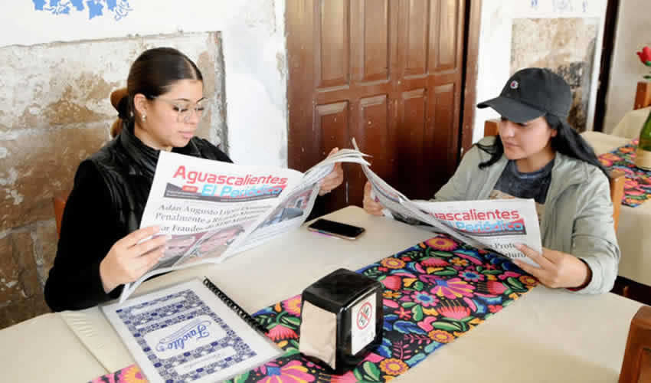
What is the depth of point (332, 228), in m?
1.292
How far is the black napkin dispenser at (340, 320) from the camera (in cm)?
76.6
